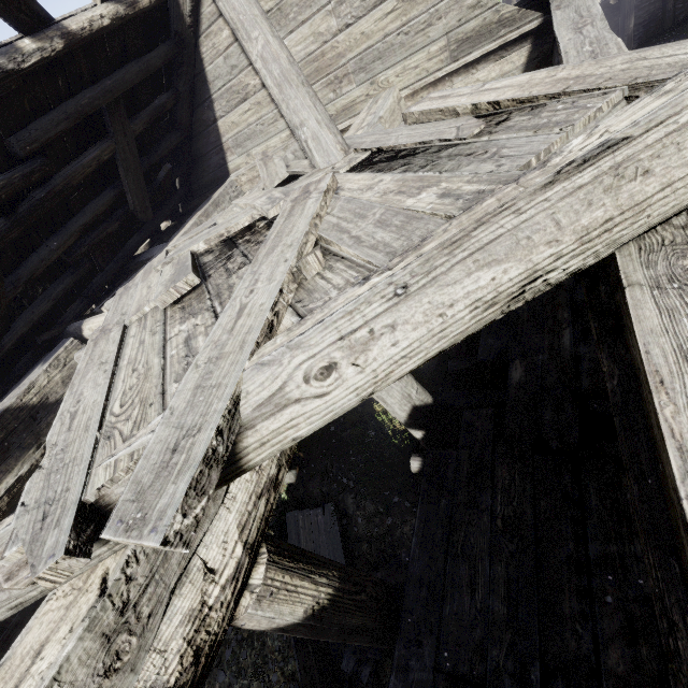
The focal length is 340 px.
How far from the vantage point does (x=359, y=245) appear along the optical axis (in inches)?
71.6

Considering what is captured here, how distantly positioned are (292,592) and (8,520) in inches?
67.1

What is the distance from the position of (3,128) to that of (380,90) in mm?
5026

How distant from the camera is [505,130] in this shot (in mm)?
2090

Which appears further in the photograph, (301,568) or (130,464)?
(301,568)

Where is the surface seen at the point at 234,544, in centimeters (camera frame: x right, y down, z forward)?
(-66, 121, 207)

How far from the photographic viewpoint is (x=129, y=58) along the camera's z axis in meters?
5.19

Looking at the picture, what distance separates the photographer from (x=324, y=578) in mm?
2701

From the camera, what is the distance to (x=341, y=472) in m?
7.66

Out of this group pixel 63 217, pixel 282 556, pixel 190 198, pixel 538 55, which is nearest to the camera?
pixel 282 556

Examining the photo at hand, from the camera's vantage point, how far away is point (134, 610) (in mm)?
1665

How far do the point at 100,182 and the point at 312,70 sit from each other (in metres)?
3.96

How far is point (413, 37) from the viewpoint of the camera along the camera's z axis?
4934 millimetres

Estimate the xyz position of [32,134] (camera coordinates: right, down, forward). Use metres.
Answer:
(-3.71, -2.50, 4.11)

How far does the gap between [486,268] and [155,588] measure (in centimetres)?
216

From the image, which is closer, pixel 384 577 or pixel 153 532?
pixel 153 532

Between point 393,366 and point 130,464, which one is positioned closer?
point 393,366

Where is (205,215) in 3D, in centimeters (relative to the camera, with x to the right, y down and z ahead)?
(-278, -258, 692)

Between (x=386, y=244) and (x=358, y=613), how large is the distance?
10.2 ft

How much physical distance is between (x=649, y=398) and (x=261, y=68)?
4.69 meters

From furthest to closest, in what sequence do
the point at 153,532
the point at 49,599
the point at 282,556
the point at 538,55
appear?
the point at 538,55, the point at 282,556, the point at 49,599, the point at 153,532

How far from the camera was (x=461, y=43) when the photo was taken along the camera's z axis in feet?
15.8

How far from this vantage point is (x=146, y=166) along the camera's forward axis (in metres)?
6.36
